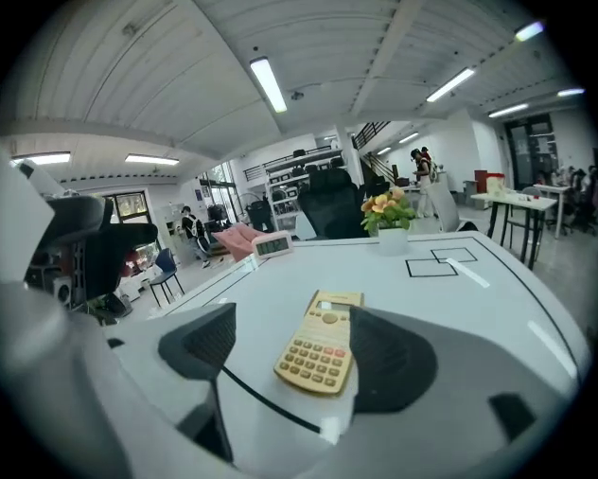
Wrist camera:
the surface at 305,121 camera range	3.0 metres
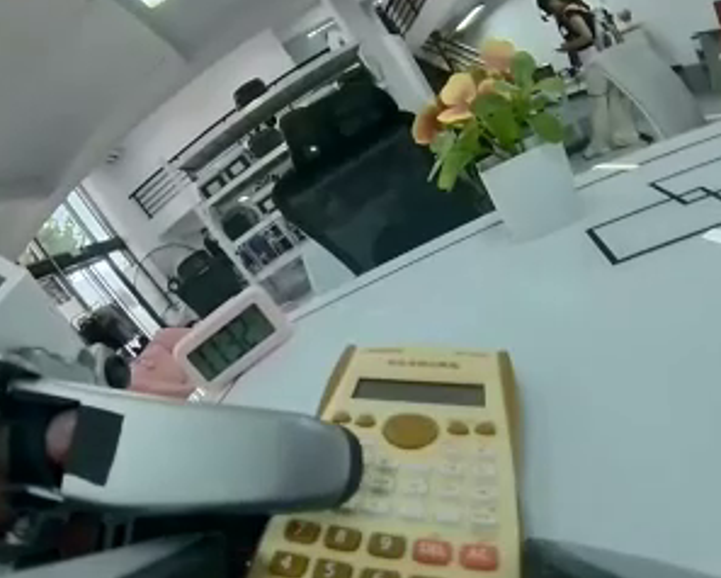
the surface at 248,161 camera range	3.2 metres
